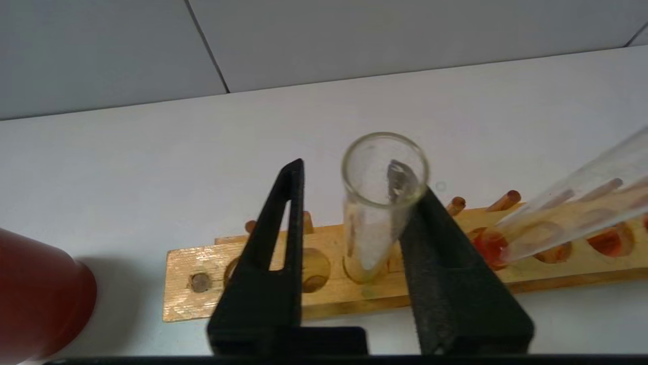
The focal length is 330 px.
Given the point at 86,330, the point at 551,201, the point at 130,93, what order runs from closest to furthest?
the point at 551,201, the point at 86,330, the point at 130,93

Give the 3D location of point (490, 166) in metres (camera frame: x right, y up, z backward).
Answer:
(0.146, 0.012, -0.279)

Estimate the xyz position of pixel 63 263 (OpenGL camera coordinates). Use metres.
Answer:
(-0.176, -0.057, -0.221)

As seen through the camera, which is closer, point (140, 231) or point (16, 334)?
point (16, 334)

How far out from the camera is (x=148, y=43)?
27.2cm

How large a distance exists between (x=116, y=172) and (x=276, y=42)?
18.9 cm

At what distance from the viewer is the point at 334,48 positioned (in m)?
0.296

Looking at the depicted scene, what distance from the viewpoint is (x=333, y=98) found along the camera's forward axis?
324 mm

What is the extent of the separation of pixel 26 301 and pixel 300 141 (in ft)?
0.715

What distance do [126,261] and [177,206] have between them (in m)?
0.058

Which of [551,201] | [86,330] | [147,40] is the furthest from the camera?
[147,40]

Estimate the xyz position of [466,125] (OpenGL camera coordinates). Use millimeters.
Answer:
(134, 50, -300)

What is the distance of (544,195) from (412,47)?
22.9cm

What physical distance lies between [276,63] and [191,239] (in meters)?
0.175

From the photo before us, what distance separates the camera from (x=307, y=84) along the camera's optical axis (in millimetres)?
334

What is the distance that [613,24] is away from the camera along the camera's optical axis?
303mm

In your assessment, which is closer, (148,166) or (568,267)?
(568,267)

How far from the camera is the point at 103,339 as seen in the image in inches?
9.27

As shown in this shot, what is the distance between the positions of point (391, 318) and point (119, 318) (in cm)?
20.1

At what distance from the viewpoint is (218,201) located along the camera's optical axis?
11.05 inches

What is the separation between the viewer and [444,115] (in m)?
0.306

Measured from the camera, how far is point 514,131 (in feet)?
0.963
